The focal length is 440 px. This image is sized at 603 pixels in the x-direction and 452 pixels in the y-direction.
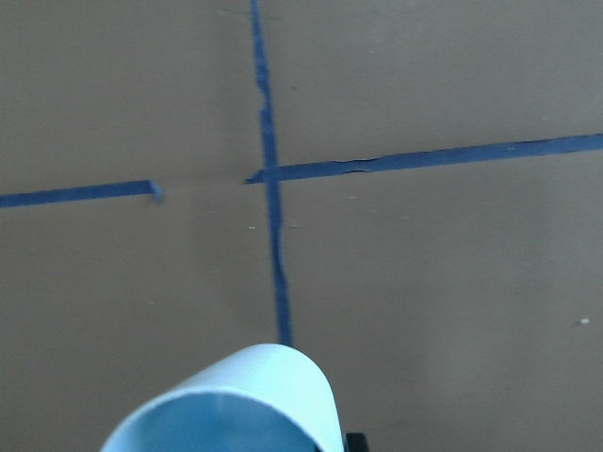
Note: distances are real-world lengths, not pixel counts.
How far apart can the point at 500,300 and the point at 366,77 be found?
16.6cm

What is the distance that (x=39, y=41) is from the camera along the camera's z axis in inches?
12.55

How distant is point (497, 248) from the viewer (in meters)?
0.273

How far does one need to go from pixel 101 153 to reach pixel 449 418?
0.296 m

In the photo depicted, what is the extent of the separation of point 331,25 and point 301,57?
28 mm

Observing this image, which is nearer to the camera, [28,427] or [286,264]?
[286,264]

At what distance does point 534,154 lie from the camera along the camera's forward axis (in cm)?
27.0

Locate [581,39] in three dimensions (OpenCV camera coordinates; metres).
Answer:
(0.171, -0.114, 0.266)

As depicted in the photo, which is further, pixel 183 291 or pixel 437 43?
pixel 183 291

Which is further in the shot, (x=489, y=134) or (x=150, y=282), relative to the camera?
(x=150, y=282)

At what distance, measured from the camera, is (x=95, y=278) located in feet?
1.024

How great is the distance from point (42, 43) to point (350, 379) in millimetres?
324

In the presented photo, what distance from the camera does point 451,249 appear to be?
10.91 inches

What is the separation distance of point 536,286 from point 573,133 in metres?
0.097

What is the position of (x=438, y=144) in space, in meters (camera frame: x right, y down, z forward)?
(0.087, -0.051, 0.278)

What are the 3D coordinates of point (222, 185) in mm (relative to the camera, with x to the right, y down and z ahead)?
(-55, -26, 298)

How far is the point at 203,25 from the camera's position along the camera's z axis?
0.300 meters

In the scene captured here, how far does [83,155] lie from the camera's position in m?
0.313

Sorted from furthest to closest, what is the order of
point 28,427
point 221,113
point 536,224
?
point 28,427 > point 221,113 > point 536,224

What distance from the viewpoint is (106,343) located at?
311mm

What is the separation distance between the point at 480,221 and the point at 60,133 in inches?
11.70

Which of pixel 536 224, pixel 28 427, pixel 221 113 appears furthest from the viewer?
pixel 28 427

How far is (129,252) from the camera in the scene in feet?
1.010
